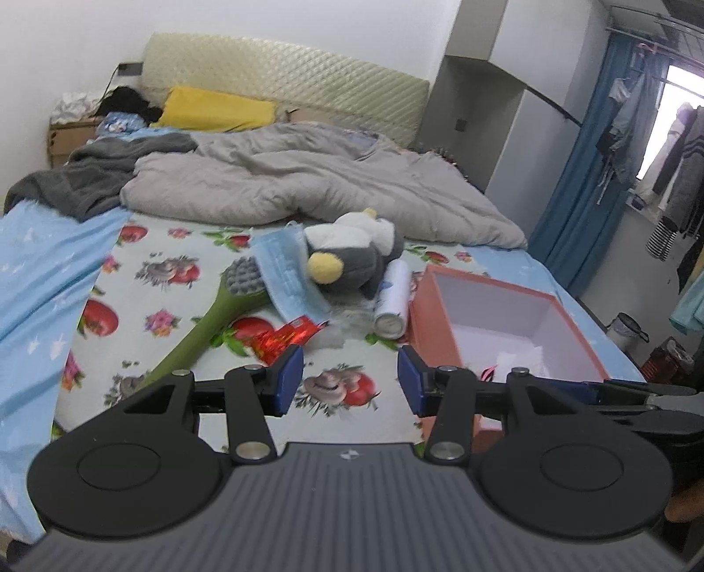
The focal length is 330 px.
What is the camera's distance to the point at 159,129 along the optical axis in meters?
1.314

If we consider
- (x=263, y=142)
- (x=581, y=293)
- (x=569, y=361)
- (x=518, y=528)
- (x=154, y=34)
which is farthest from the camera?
(x=581, y=293)

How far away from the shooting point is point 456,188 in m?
1.257

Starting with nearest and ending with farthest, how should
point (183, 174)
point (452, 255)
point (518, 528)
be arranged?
point (518, 528)
point (183, 174)
point (452, 255)

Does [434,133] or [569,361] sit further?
[434,133]

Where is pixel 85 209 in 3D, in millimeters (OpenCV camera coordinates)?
(-629, -159, 577)

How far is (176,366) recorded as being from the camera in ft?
1.210

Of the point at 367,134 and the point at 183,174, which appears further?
the point at 367,134

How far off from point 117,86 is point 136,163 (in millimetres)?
1266

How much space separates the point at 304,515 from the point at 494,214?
132.1 centimetres

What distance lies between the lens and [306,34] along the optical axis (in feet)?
5.285

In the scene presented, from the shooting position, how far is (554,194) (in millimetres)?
2200

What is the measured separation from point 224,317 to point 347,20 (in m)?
2.030

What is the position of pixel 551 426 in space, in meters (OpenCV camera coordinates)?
(0.045, 0.034, 0.059)

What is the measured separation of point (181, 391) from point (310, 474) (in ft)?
0.157

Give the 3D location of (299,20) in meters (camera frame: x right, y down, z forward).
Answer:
(-0.314, -1.568, 1.543)

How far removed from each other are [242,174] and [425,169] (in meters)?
0.792

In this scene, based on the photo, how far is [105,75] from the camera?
1.270 metres

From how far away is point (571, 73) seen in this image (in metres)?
1.572

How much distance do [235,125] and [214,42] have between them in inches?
24.55

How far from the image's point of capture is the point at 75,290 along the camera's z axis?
0.408 meters

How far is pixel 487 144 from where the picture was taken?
6.586 ft

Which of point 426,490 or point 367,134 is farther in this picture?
point 367,134
